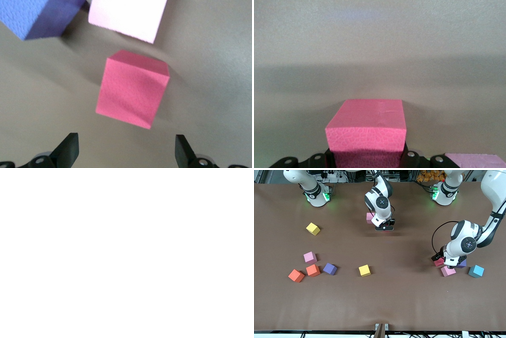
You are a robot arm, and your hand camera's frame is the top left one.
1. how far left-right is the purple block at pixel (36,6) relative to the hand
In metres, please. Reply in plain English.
Centering the tool tip on the purple block at pixel (36,6) calls for a sideways translation of 0.077m to the left.
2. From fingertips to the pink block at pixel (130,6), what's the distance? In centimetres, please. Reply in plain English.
The gap between the jaw tips and the pink block at pixel (130,6) is about 12.6cm.
